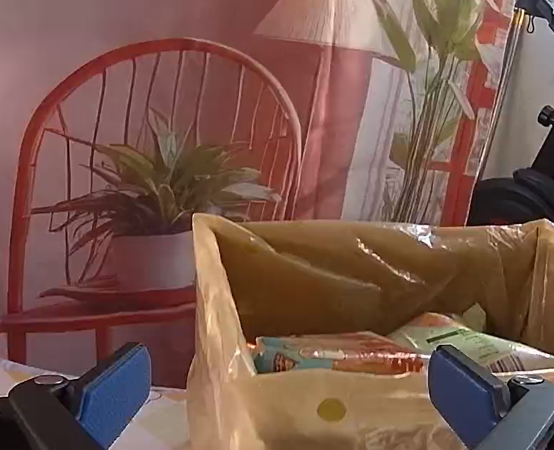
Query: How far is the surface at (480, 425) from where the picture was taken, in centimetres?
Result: about 10.0 centimetres
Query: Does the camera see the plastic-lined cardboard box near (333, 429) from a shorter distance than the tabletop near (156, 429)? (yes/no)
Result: yes
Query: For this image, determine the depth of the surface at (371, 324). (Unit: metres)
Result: about 0.402 metres
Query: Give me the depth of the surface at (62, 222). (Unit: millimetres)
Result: about 597 millimetres
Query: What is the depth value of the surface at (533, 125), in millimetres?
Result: about 1465 millimetres
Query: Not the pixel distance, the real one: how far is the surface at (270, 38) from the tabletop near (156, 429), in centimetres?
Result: about 48.5 centimetres
